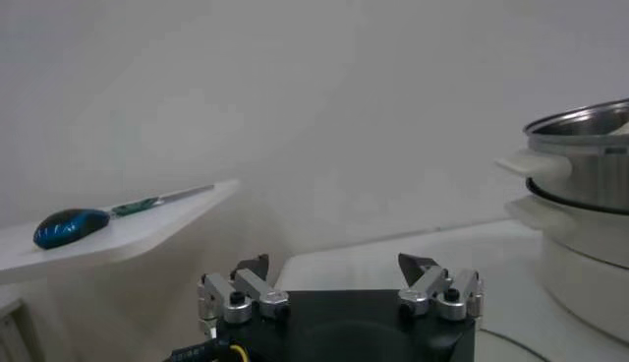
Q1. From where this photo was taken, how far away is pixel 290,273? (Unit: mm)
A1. 643mm.

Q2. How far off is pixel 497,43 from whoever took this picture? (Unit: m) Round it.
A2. 0.60m.

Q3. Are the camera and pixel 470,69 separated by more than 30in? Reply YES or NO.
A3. NO.

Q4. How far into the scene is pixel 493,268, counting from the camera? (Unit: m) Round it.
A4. 0.50m.

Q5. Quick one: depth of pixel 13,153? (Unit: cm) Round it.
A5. 70cm.

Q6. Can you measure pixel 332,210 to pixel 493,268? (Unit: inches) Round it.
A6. 13in.

